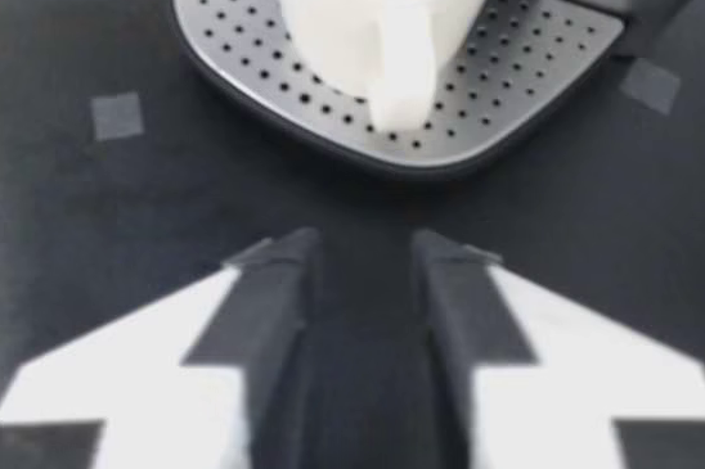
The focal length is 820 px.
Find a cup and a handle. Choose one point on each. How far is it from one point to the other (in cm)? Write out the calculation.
Cup: pixel (380, 8), depth ≈ 22.7 cm
Handle: pixel (403, 89), depth ≈ 23.3 cm
Gap in the image plane ≈ 2.2 cm
Depth gap = 23.3 − 22.7 = 0.6 cm
Distance = √(gap in the image plane² + depth gap²) = √(2.2² + 0.6²) = 2.3 cm
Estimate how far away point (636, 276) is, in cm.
33.3
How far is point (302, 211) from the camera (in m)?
0.333
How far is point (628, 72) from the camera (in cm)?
35.4
